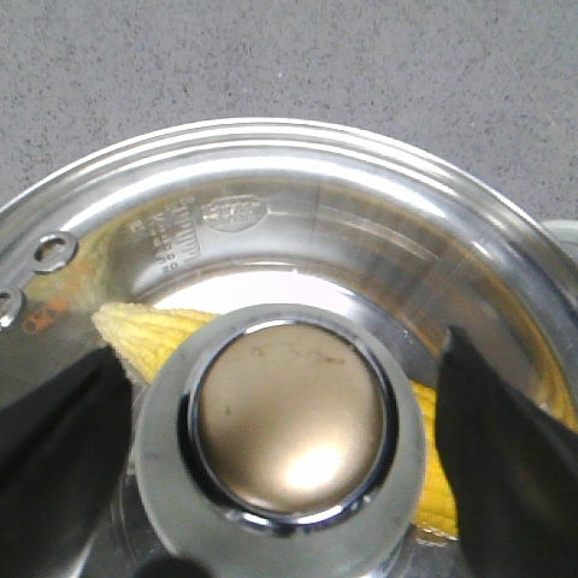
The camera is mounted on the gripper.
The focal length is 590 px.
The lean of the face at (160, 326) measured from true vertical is 75°.
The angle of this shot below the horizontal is 67°.
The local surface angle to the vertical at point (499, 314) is 21°.
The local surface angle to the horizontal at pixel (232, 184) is 75°.
